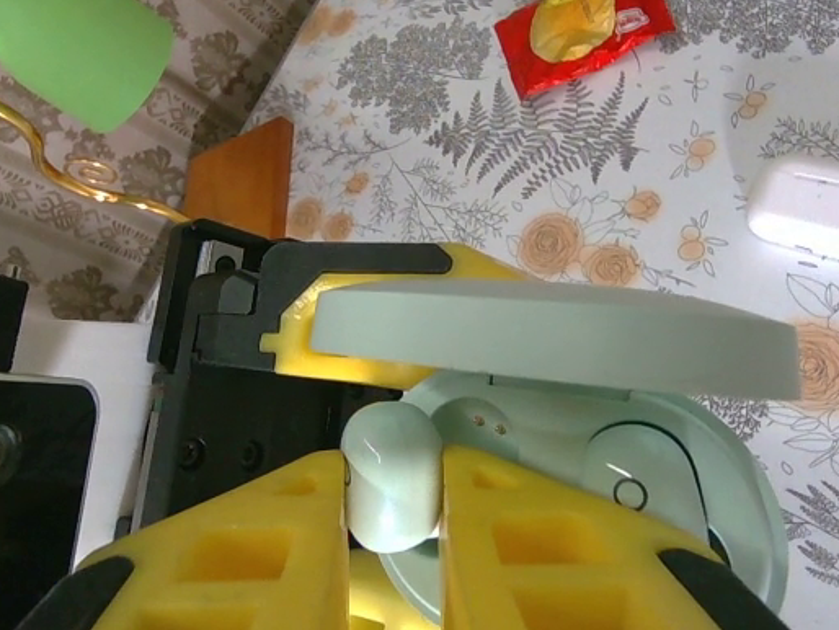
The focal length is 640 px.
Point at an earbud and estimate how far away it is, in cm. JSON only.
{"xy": [389, 441], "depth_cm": 8.4}
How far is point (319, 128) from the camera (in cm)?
55.9
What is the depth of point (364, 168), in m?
0.505
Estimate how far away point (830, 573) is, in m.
0.254
